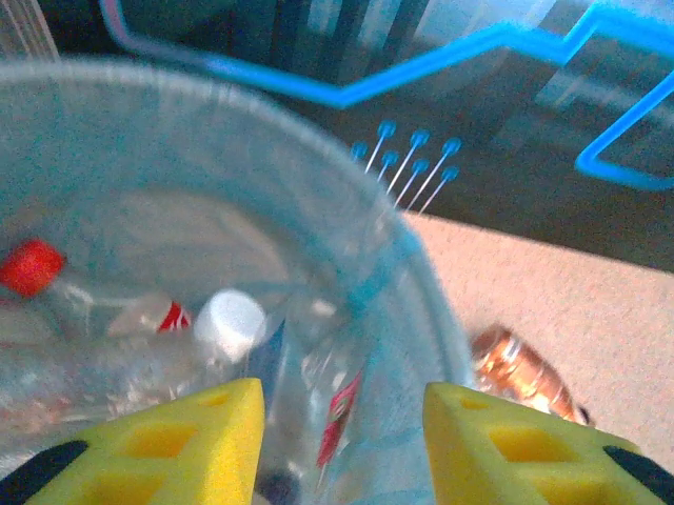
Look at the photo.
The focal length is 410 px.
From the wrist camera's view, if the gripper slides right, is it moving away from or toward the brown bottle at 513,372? Toward
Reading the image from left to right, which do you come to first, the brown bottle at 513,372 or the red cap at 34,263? The red cap
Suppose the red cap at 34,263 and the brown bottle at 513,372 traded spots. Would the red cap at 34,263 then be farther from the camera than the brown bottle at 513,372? Yes
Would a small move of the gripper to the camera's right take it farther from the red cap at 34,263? Yes
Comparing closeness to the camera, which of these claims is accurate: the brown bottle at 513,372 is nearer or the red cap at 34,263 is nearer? The red cap is nearer
